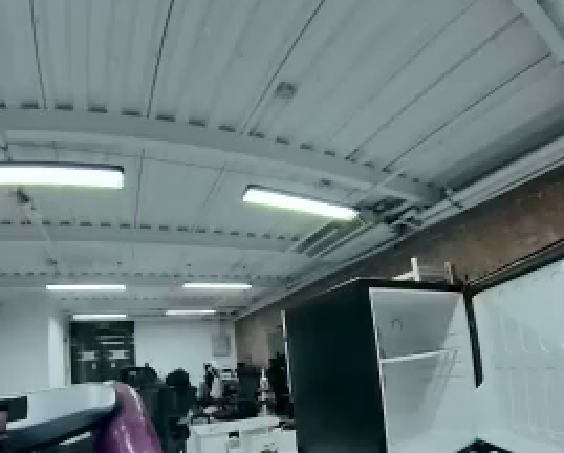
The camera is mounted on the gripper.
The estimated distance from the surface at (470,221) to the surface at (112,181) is 3.5 metres.
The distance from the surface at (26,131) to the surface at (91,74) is 0.6 metres.
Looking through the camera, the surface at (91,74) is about 1.9 metres away.
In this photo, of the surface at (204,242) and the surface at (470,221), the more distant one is the surface at (204,242).
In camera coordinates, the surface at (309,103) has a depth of 2.4 metres.
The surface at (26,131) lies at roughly 1.9 metres from the camera.
